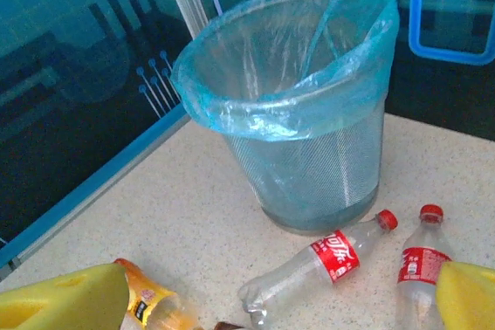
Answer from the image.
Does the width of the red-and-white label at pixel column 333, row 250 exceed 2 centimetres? yes
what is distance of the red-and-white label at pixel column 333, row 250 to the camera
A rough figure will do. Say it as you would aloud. forty-five centimetres
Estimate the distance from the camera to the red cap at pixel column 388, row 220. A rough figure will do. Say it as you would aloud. forty-eight centimetres
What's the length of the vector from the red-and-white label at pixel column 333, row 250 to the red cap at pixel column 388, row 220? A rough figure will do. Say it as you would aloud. ten centimetres
